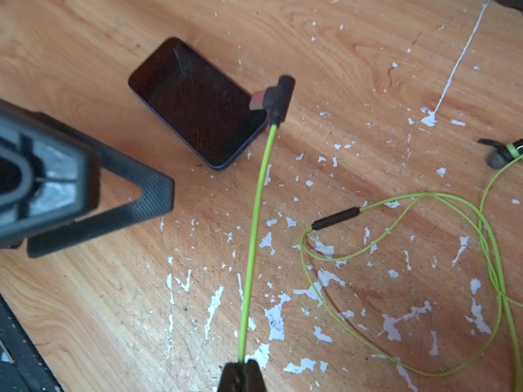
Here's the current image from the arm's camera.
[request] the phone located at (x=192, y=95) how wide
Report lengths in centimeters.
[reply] 7.3cm.
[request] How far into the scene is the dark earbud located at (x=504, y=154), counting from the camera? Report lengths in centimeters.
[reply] 21.0cm.
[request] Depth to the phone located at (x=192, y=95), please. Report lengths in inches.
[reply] 11.2in.
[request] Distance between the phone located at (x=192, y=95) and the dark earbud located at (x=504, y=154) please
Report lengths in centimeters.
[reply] 26.1cm.
